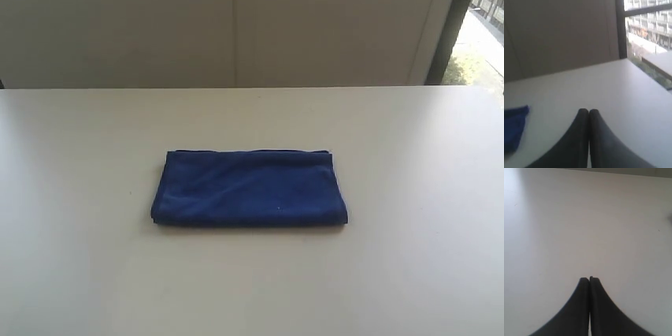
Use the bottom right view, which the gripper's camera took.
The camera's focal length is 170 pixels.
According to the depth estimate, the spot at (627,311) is 24.7 cm from the camera.
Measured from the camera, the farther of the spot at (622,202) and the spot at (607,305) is the spot at (622,202).
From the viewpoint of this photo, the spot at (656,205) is 49.5 cm away.
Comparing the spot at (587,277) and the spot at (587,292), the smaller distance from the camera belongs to the spot at (587,292).
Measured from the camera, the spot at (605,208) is 46.6 cm away.
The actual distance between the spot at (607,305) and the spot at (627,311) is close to 18.1 cm.
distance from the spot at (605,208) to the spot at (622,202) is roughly 6.8 cm
